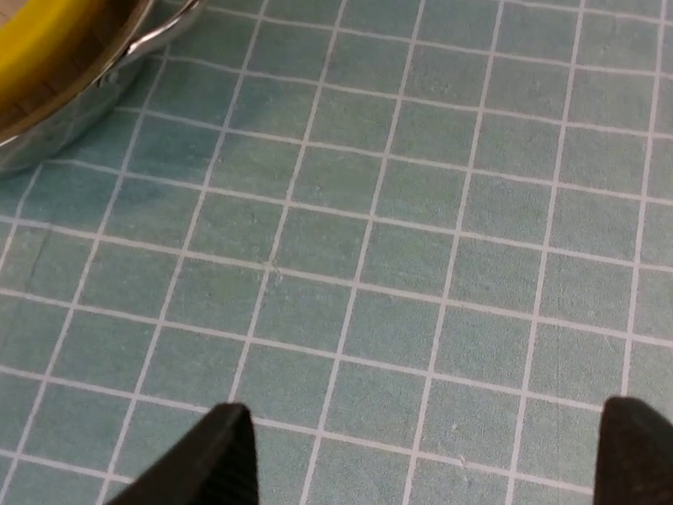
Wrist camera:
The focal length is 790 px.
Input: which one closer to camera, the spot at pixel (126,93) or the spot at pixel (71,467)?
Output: spot at pixel (71,467)
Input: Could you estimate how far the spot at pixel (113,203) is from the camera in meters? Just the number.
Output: 0.459
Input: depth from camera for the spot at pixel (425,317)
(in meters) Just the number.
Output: 0.414
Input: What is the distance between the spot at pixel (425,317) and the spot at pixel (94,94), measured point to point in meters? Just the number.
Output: 0.210
